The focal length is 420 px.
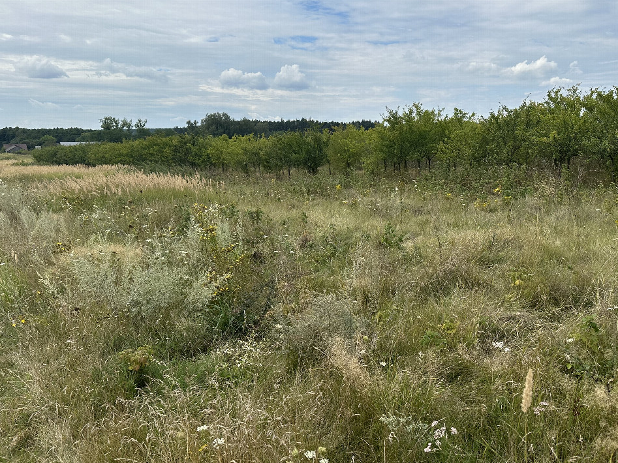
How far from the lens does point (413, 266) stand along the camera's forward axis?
208 inches

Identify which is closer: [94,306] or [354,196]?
[94,306]

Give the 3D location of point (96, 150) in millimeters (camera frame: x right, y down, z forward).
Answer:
(-24197, -9385, 49375)

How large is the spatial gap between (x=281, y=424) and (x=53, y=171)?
24.3 m

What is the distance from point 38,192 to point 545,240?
12.8 m

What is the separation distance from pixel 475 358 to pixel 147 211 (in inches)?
297

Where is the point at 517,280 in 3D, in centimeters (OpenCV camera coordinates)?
(224, 52, 436)

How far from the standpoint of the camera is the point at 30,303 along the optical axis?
502 cm

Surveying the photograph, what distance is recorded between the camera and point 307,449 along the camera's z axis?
7.56ft

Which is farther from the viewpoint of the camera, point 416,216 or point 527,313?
point 416,216

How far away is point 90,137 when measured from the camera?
7383cm

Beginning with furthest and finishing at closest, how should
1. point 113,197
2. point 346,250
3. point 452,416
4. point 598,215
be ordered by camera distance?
point 113,197 → point 598,215 → point 346,250 → point 452,416

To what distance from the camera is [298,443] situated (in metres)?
2.24

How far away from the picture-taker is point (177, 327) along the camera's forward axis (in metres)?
4.19

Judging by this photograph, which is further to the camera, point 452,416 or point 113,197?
point 113,197

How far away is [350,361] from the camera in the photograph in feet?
9.17

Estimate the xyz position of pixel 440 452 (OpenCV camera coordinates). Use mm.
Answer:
(739, 1232, 2338)

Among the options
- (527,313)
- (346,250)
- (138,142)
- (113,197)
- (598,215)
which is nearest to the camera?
(527,313)

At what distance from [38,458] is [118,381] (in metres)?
0.70

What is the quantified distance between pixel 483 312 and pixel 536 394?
54.8 inches

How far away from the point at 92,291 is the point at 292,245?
9.00 feet

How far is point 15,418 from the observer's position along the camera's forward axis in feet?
10.3

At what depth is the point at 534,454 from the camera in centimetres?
213
